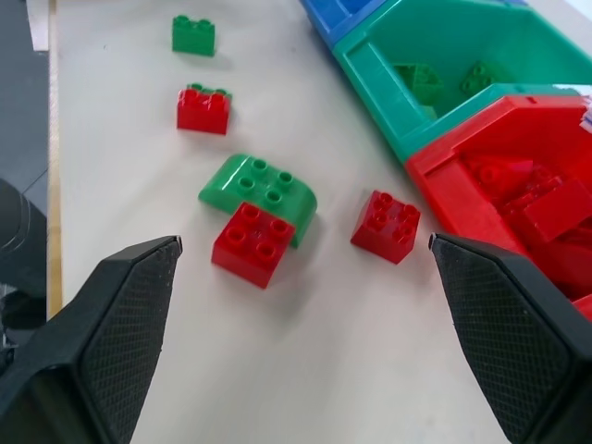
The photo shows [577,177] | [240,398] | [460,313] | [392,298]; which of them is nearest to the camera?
[460,313]

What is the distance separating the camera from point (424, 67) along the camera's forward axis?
1.034 feet

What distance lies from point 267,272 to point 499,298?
0.376ft

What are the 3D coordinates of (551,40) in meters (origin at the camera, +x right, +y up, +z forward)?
(0.218, 0.152, 0.303)

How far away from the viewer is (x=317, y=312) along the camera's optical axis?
190mm

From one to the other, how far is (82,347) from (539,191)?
24.7cm

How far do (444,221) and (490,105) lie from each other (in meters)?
0.076

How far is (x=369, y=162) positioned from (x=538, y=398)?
8.75 inches

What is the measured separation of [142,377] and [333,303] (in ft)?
0.430

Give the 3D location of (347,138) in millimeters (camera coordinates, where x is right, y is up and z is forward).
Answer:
(43, 64, 280)

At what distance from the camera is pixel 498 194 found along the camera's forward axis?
0.226 m

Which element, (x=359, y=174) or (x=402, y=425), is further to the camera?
(x=359, y=174)

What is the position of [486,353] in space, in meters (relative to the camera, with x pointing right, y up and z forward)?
(0.041, -0.028, 0.077)

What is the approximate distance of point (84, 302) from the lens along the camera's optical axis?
0.064 m

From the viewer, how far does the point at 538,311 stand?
0.206ft

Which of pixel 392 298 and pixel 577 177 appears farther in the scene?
pixel 577 177

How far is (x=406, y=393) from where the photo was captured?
175mm

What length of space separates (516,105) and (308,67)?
0.576 feet

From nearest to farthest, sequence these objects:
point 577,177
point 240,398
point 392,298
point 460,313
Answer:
1. point 460,313
2. point 240,398
3. point 392,298
4. point 577,177

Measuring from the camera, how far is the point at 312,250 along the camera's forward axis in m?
0.212

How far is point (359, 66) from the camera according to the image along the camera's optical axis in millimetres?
278

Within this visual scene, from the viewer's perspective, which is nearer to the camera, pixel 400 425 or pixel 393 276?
pixel 400 425

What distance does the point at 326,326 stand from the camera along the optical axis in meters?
0.186
